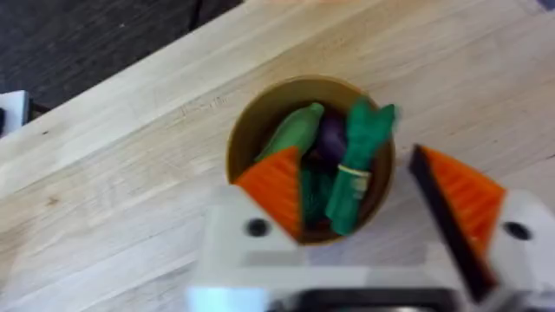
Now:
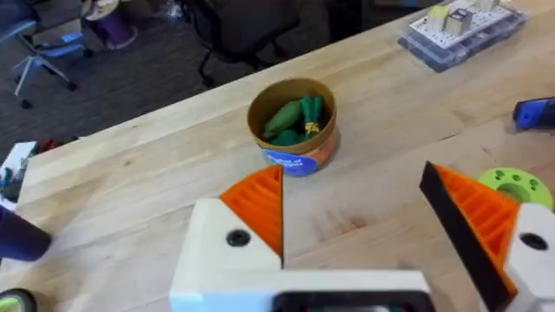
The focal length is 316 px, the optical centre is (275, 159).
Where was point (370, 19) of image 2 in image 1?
out of view
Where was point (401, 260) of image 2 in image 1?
out of view
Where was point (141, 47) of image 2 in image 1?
out of view
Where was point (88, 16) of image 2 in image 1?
out of view
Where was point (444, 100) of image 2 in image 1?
out of view
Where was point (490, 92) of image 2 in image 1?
out of view
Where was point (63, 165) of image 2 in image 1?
out of view
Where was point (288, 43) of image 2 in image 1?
out of view
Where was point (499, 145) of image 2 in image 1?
out of view
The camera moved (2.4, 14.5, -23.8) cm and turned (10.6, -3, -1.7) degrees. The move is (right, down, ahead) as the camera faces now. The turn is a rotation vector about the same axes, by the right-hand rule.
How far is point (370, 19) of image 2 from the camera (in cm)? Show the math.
Match in image 1: out of view, so can't triangulate
Depth by eye ≈ 196.8 cm
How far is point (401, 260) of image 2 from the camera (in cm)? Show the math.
Match in image 1: out of view, so can't triangulate
Depth by eye ≈ 44.7 cm
